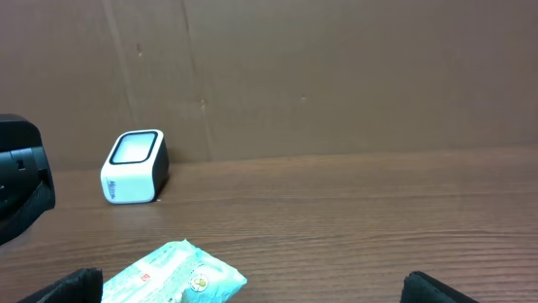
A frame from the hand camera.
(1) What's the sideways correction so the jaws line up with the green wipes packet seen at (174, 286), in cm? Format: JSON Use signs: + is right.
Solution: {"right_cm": -4.9}
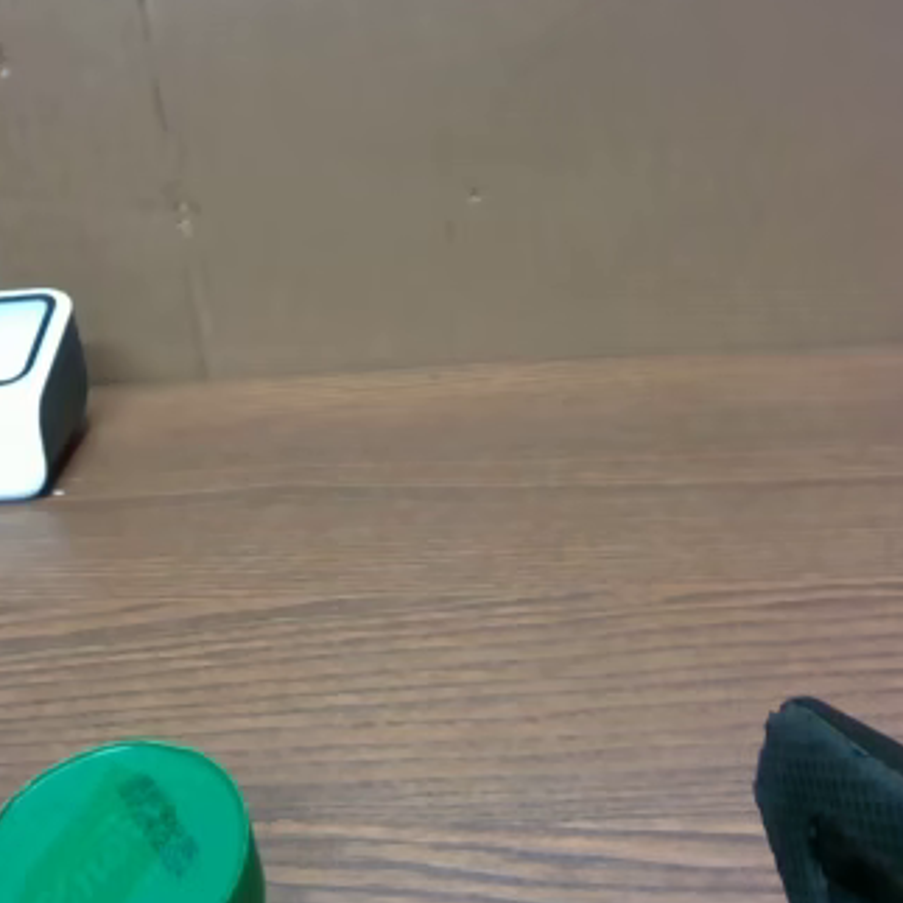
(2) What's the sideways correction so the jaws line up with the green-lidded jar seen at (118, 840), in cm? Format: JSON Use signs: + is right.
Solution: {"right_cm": -4.9}
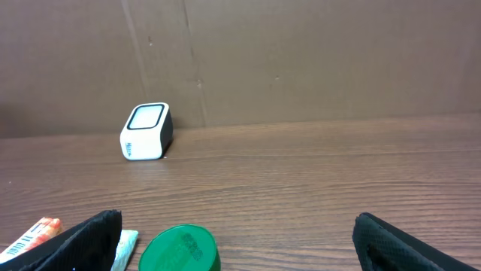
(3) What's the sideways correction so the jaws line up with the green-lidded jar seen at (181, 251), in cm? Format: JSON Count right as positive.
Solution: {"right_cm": -4.9}
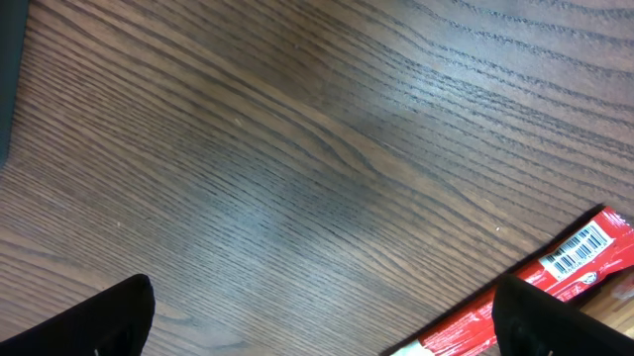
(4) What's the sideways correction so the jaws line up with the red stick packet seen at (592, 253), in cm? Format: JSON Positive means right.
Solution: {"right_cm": 14.4}
